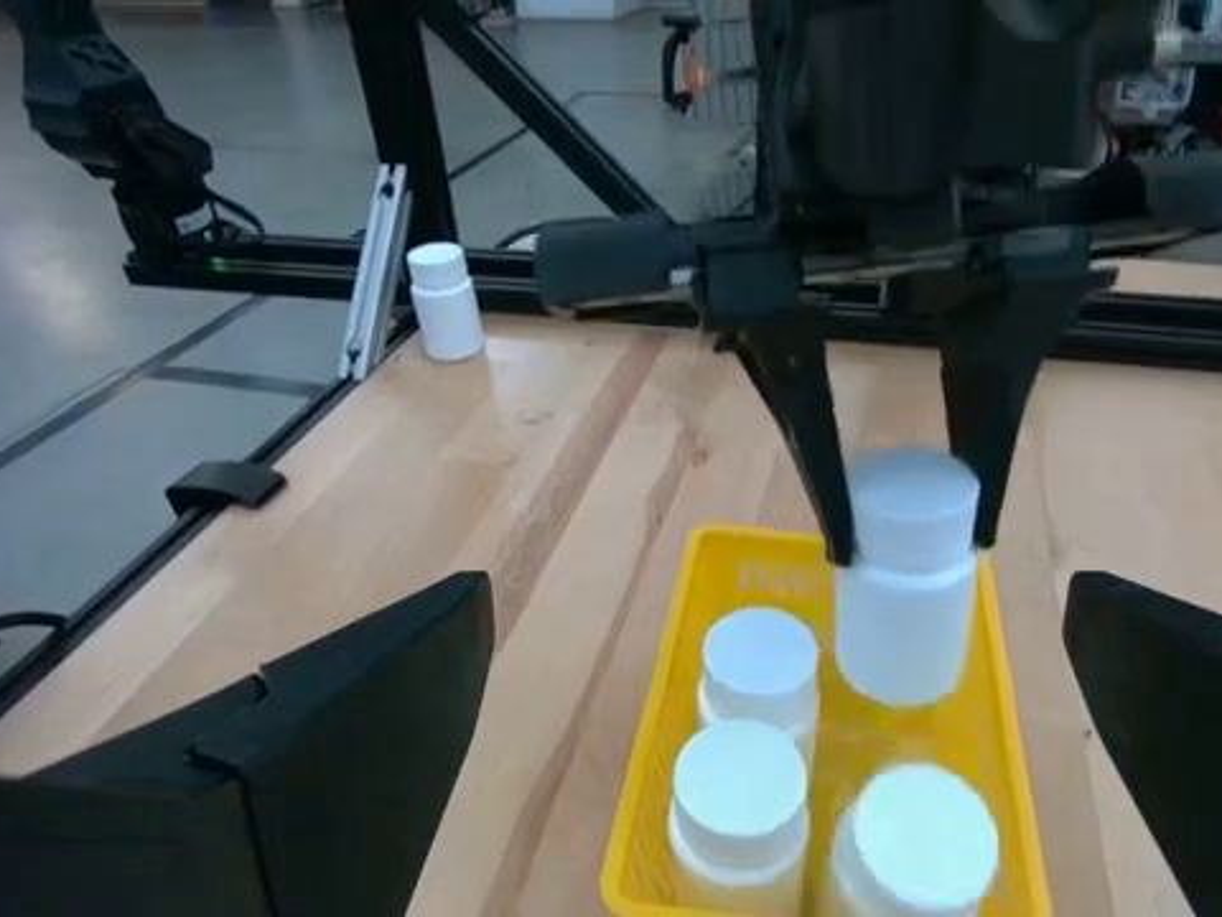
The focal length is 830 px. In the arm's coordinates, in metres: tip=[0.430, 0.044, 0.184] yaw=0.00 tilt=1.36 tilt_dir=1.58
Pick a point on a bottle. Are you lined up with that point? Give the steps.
Bottle: at (739, 816)
Where the gripper would land if lowered straight down: below the image
Error right in the image ≈ -0.002 m
Error up in the image ≈ 0.046 m
Image right, in the arm's axes = (cos(yaw), sin(yaw)) = (cos(0.00), sin(0.00)) = (1.000, 0.000)
Image up, in the arm's axes = (-sin(yaw), cos(yaw)) = (0.000, 1.000)
Move = error right × image right + error up × image up = -0.002 × (1.000, 0.000) + 0.046 × (0.000, 1.000) = (-0.002, 0.046) m
New position = tip + move = (0.430, 0.044) + (-0.002, 0.046) = (0.428, 0.090) m
Length of the move = √((-0.002)² + 0.046²) = 0.046 m
Lined up (within 0.02 m)? 0.046 ≥ 0.02, so no
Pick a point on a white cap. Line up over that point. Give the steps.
White cap: at (915, 844)
Where the gripper would land if lowered straight down: below the image
Error right in the image ≈ 0.041 m
Error up in the image ≈ 0.039 m
Image right, in the arm's axes = (cos(yaw), sin(yaw)) = (cos(0.00), sin(0.00)) = (1.000, 0.000)
Image up, in the arm's axes = (-sin(yaw), cos(yaw)) = (0.000, 1.000)
Move = error right × image right + error up × image up = 0.041 × (1.000, 0.000) + 0.039 × (0.000, 1.000) = (0.041, 0.039) m
New position = tip + move = (0.430, 0.044) + (0.041, 0.039) = (0.471, 0.083) m
Length of the move = √(0.041² + 0.039²) = 0.057 m
Lined up before the move (within 0.02 m)? 0.057 ≥ 0.02, so no
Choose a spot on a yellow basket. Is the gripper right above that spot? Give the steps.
Yellow basket: at (752, 564)
Where the gripper would land if lowered straight down: below the image
Error right in the image ≈ 0.008 m
Error up in the image ≈ 0.166 m
Image right, in the arm's axes = (cos(yaw), sin(yaw)) = (cos(0.00), sin(0.00)) = (1.000, 0.000)
Image up, in the arm's axes = (-sin(yaw), cos(yaw)) = (0.000, 1.000)
Move = error right × image right + error up × image up = 0.008 × (1.000, 0.000) + 0.166 × (0.000, 1.000) = (0.008, 0.166) m
New position = tip + move = (0.430, 0.044) + (0.008, 0.166) = (0.438, 0.210) m
Length of the move = √(0.008² + 0.166²) = 0.166 m
Lined up (within 0.02 m)? 0.166 ≥ 0.02, so no
